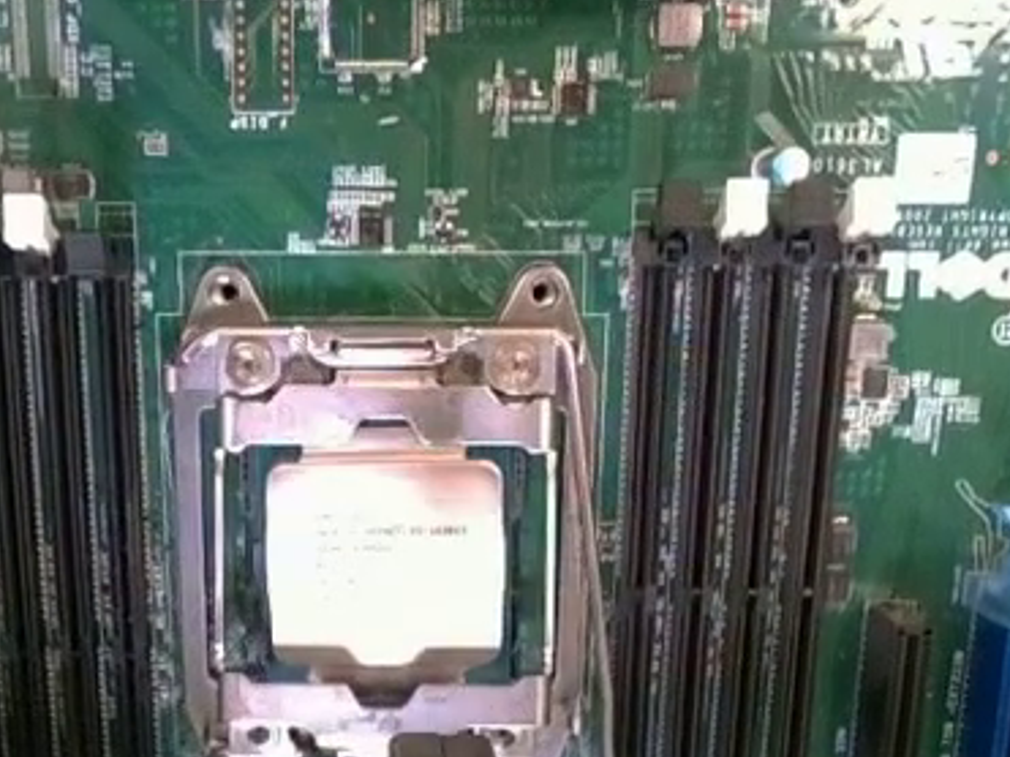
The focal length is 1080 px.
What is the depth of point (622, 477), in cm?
19.5
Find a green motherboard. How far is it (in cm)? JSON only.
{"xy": [415, 99], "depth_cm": 18.3}
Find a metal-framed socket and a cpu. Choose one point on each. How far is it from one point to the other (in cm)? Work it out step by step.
Metal-framed socket: pixel (208, 619), depth ≈ 20.3 cm
Cpu: pixel (382, 556), depth ≈ 19.1 cm
Gap across the image ≈ 3.5 cm
Depth gap = 20.3 - 19.1 = 1.2 cm
Total distance = sqrt(gap across the image^2 + depth gap^2) = sqrt(3.5^2 + 1.2^2) = 3.7 cm
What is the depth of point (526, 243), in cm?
18.7
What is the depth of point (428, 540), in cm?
19.0
